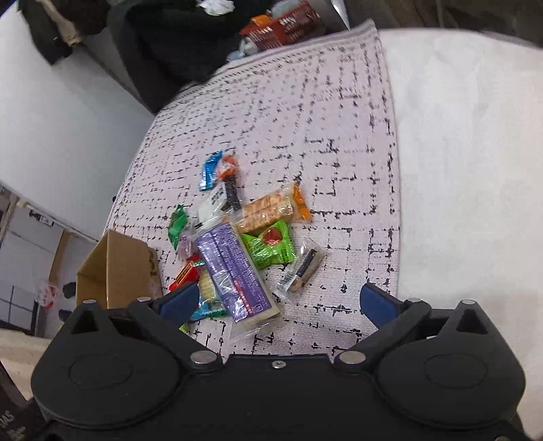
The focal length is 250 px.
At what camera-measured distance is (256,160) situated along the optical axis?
34.8 cm

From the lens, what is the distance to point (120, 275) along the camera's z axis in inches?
11.54

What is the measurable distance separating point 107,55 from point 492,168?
176.0 centimetres

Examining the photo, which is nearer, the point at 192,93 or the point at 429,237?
the point at 429,237

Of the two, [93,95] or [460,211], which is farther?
[93,95]

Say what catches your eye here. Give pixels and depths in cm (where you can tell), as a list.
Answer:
- long purple pack (234, 268): 24.4 cm
- small clear-wrapped bar (302, 268)
- bare white mattress (458, 153): 21.9 cm
- orange cracker pack (271, 208): 26.7 cm
- lime-green pack (271, 246): 25.8 cm

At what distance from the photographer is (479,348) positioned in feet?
0.155

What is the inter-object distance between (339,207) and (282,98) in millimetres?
231

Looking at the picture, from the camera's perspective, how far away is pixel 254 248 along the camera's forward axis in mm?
258

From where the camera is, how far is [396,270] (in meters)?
0.210

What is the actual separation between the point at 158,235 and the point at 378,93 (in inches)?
16.14

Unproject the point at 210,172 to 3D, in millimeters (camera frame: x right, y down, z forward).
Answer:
(-104, -77, 370)

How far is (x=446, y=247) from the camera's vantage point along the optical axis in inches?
7.68

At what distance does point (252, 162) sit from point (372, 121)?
0.173 m

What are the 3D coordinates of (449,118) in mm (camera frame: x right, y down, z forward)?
(207, -127, 236)

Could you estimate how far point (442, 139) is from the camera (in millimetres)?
233

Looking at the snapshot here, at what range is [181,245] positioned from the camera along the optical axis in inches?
12.50

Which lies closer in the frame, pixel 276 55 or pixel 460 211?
pixel 460 211
